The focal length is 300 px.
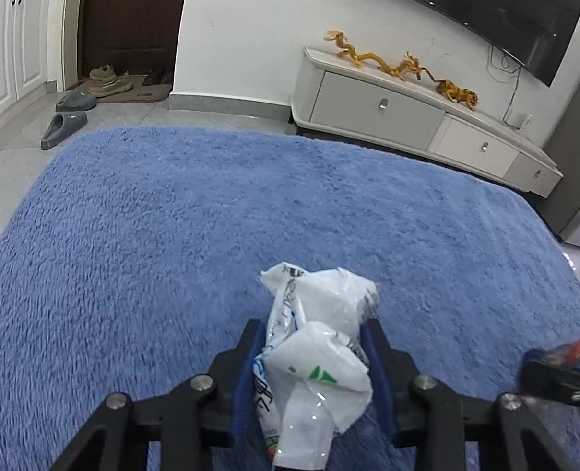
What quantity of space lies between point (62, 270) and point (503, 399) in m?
0.210

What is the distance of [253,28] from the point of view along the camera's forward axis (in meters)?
1.079

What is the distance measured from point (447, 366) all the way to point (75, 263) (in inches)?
8.86

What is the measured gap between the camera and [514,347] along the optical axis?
0.155 m

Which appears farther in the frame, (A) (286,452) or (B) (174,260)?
(B) (174,260)

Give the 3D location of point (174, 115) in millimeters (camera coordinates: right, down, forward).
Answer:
(-574, -591, 1291)

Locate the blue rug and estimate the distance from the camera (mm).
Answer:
(174, 224), 174 mm

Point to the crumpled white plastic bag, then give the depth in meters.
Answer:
[318,349], 0.092 meters

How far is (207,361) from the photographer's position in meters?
0.122

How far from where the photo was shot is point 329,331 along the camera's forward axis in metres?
0.099

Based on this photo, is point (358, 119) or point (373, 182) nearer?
point (373, 182)

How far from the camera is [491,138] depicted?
1203 mm

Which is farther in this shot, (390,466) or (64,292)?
(64,292)

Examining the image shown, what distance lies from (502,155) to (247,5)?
1.499 m

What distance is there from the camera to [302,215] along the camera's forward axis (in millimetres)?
202

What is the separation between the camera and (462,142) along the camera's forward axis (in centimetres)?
123.1

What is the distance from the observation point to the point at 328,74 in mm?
997

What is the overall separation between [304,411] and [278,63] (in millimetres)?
1425

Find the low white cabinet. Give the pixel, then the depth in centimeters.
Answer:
(414,119), 114.5 centimeters

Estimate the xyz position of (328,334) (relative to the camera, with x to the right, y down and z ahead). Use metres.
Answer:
(0.013, 0.034, 0.097)
